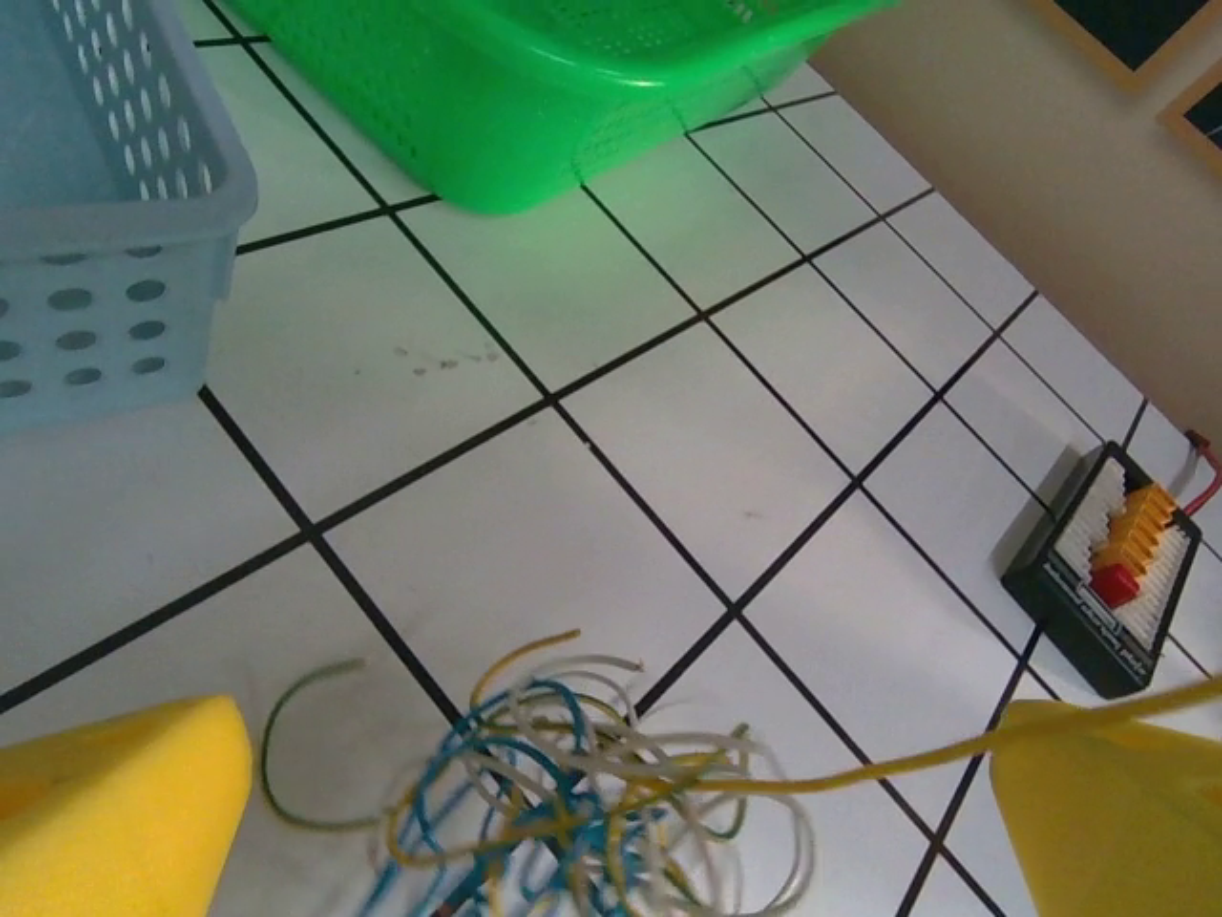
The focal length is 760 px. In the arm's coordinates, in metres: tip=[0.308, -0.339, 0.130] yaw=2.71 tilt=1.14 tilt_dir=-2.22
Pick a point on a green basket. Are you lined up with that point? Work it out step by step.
Green basket: pixel (503, 104)
Going straight down, the gripper lands at: (404, 868)
Offset right in the image ≈ -0.019 m (measured parallel to the ground, though from here the point appears right of the landing spot)
Offset up in the image ≈ 0.213 m
Image right, in the arm's axes = (cos(yaw), sin(yaw)) = (cos(2.71), sin(2.71)) = (-0.908, 0.418)
Image up, in the arm's axes = (-sin(yaw), cos(yaw)) = (-0.418, -0.908)
Move = offset right · image right + offset up · image up = -0.019 · (-0.908, 0.418) + 0.213 · (-0.418, -0.908) = (-0.072, -0.201) m
Target = tip + move = (0.308, -0.339) + (-0.072, -0.201) = (0.236, -0.540) m
Length of the move = √((-0.072)² + (-0.201)²) = 0.214 m
Lined up (within 0.02 m)? 0.214 ≥ 0.02, so no
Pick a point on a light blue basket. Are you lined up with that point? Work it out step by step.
Light blue basket: pixel (125, 163)
Going straight down, the gripper lands at: (404, 868)
Offset right in the image ≈ -0.121 m
Offset up in the image ≈ 0.181 m
Image right, in the arm's axes = (cos(yaw), sin(yaw)) = (cos(2.71), sin(2.71)) = (-0.908, 0.418)
Image up, in the arm's axes = (-sin(yaw), cos(yaw)) = (-0.418, -0.908)
Move = offset right · image right + offset up · image up = -0.121 · (-0.908, 0.418) + 0.181 · (-0.418, -0.908) = (0.034, -0.215) m
Target = tip + move = (0.308, -0.339) + (0.034, -0.215) = (0.342, -0.554) m
Length of the move = √(0.034² + (-0.215)²) = 0.218 m
Lined up (within 0.02 m)? 0.218 ≥ 0.02, so no
